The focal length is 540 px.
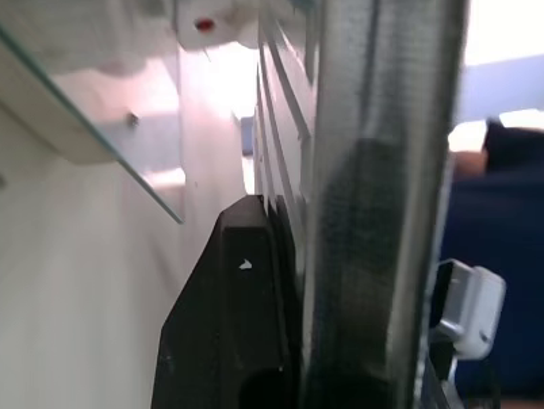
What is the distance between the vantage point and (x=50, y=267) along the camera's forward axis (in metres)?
0.200

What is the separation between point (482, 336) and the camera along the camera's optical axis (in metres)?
0.291

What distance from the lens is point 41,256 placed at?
0.636 feet

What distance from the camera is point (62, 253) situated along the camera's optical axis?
211mm

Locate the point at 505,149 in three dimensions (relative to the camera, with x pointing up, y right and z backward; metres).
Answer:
(0.092, 0.385, -0.916)

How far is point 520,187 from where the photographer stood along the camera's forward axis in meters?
0.835

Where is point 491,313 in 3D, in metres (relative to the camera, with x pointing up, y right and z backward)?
(-0.056, 0.113, -0.291)

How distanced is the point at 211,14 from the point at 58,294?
0.721 feet

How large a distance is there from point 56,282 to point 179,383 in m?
0.161

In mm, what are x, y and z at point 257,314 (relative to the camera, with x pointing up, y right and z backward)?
(-13, -2, -64)

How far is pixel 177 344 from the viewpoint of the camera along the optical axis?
64mm

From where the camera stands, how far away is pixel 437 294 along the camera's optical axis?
0.969 feet

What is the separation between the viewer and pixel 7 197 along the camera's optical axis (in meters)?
0.176

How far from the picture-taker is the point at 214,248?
0.249 ft
